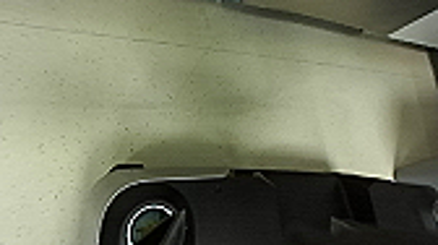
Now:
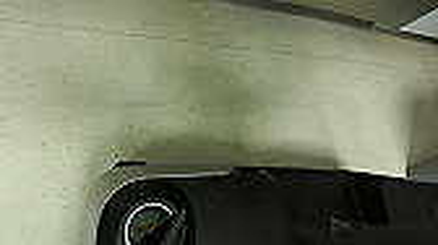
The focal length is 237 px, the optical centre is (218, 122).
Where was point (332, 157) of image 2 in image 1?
[323, 160]
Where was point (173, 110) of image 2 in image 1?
[169, 113]
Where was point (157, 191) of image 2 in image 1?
[158, 194]
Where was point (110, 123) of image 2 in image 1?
[107, 126]
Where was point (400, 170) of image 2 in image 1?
[387, 173]
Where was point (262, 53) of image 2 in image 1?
[256, 58]
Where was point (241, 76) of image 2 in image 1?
[235, 80]
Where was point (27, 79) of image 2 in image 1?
[24, 82]
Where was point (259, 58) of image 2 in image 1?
[253, 63]
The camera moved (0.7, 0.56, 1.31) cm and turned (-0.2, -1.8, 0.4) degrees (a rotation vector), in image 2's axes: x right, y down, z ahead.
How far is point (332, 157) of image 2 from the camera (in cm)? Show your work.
In image 1: (323, 160)
Lens distortion: small
With the camera's turn undone = (323, 160) rotated by (0.2, 1.8, -0.4) degrees = (332, 159)
Shift in y = 159 - 157 = 2 px, too small to triangulate
Depth by eye ≈ 74.0 cm
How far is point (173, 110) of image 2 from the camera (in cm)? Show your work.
In image 1: (169, 113)
Lens distortion: small
With the camera's turn undone = (169, 113) rotated by (0.2, 1.8, -0.4) degrees = (177, 113)
Shift in x = 177 - 173 = 4 px, too small to triangulate
Depth by eye ≈ 58.3 cm
